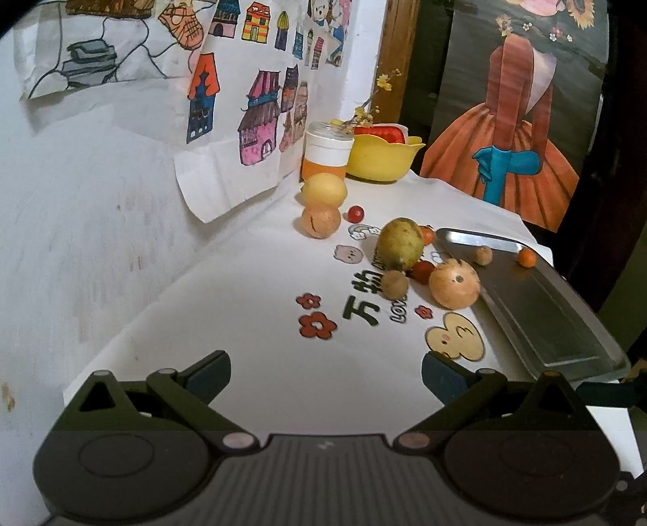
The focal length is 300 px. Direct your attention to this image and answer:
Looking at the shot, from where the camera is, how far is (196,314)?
224mm

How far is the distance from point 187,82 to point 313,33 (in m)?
0.30

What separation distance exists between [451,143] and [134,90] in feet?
3.08

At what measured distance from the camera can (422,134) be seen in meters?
0.85

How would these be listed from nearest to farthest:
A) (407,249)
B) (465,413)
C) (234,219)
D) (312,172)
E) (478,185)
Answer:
(465,413)
(407,249)
(234,219)
(312,172)
(478,185)

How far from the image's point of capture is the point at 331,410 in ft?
0.59

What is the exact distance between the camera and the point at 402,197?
550mm

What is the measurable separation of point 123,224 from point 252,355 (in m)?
0.14

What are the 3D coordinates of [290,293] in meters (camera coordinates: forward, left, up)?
(0.269, 0.033, -0.011)

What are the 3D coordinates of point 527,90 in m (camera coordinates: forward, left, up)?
(0.659, -0.651, 0.616)

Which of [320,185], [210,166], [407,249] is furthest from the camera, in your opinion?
[320,185]

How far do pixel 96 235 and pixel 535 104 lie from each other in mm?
1130

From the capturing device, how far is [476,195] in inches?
36.06

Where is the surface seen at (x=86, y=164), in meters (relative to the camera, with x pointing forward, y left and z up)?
(0.129, 0.147, 0.071)

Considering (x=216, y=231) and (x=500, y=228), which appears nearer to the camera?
(x=216, y=231)

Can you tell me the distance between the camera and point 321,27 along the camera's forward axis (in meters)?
0.37

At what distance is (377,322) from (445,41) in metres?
0.93

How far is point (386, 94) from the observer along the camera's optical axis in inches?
24.70

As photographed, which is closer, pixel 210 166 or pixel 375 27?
pixel 210 166

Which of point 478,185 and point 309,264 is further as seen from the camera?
point 478,185

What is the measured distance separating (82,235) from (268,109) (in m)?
0.25

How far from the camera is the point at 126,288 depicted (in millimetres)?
196

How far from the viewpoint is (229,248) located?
0.31m
